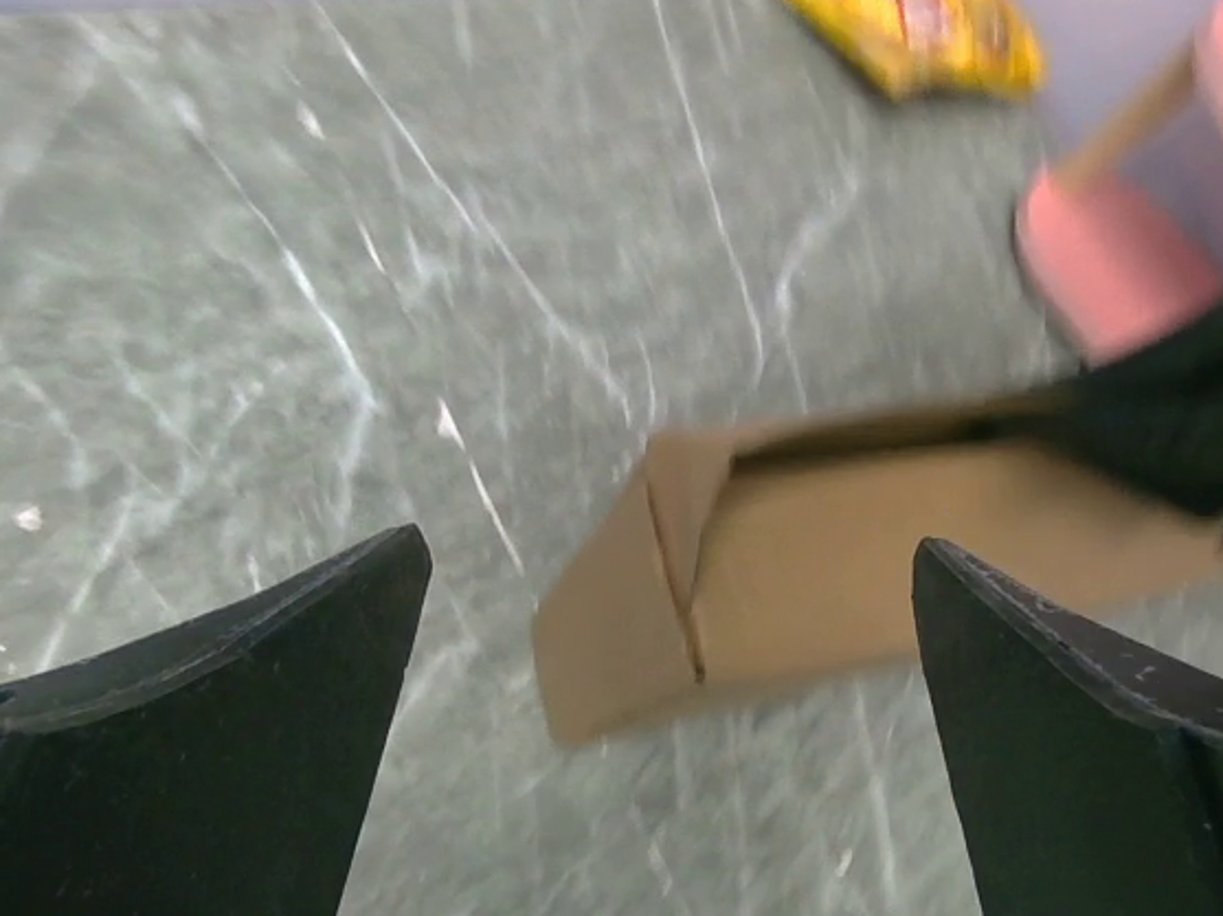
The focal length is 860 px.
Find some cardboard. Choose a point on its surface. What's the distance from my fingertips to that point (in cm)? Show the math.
Where the fingertips would meet: pixel (665, 553), depth ≈ 14.9 cm
Cardboard: pixel (743, 572), depth ≈ 25.2 cm
Forward = object depth - fingertip depth = 25.2 - 14.9 = 10.3 cm
Right of the fingertips ≈ 1.9 cm
Down from the fingertips ≈ 1.8 cm
Total distance = sqrt(forward^2 + right^2 + down^2) = sqrt(10.3^2 + 1.9^2 + 1.8^2) = 10.6 cm
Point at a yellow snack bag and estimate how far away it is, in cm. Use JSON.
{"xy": [925, 18], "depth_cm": 67.2}
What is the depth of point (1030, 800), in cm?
9.7
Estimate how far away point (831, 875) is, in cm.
41.8
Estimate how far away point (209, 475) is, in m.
0.386
